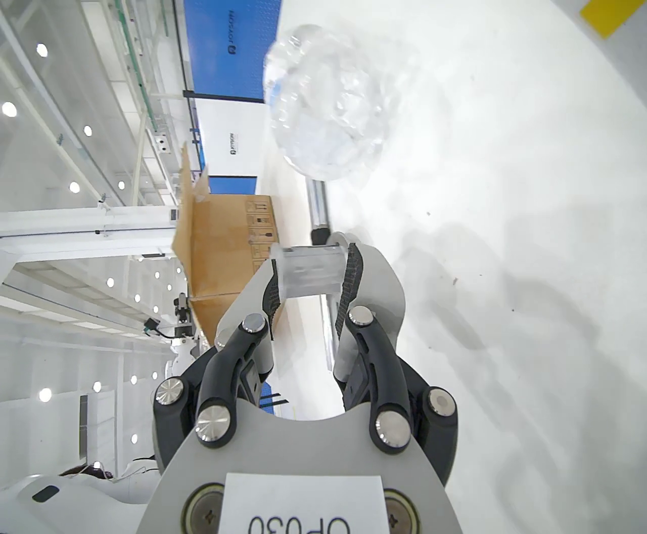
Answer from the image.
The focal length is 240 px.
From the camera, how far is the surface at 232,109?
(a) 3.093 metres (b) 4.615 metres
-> (a)
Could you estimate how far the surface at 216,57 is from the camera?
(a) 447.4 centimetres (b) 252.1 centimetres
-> (b)
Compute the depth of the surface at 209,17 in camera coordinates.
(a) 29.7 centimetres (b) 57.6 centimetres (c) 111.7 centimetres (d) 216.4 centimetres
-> (d)
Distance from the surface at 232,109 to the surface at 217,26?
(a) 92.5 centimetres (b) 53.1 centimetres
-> (a)
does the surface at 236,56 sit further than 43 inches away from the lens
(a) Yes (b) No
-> (a)
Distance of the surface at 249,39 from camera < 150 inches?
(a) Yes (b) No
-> (a)
